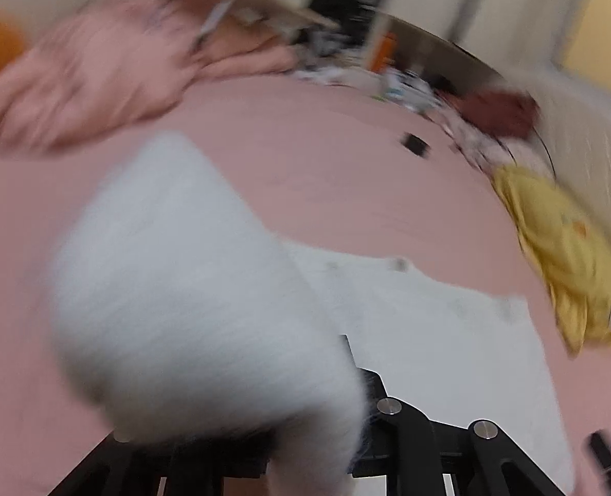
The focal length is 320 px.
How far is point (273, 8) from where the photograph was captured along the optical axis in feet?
2.803

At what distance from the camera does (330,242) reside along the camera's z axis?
0.351 meters

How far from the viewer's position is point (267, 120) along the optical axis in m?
0.600

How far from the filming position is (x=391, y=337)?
262mm

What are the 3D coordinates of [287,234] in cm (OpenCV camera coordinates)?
(-2.0, -1.4, 33.9)

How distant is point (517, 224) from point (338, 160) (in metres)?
0.463

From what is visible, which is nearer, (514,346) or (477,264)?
(514,346)

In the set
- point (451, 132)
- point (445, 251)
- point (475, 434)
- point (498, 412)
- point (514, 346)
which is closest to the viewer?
point (475, 434)

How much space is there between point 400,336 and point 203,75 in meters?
0.825

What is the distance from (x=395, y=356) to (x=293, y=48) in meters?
1.336

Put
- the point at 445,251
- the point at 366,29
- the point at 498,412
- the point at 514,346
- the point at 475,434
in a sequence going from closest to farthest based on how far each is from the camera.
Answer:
the point at 475,434, the point at 498,412, the point at 514,346, the point at 445,251, the point at 366,29

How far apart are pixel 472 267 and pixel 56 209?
53.7cm

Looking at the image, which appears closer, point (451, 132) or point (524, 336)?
point (524, 336)

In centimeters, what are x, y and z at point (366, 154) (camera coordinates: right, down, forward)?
(12.4, -18.8, 61.2)

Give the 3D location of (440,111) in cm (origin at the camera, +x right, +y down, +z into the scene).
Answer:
(56.6, -58.0, 116.1)

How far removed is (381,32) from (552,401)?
147.2cm

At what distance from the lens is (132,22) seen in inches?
26.24

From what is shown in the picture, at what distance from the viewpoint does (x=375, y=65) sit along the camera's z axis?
4.135ft

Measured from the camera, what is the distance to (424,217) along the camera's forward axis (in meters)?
0.478

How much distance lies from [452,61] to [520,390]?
1.707m

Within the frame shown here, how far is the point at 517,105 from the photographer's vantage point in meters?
0.939

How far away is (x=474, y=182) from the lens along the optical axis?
753 mm
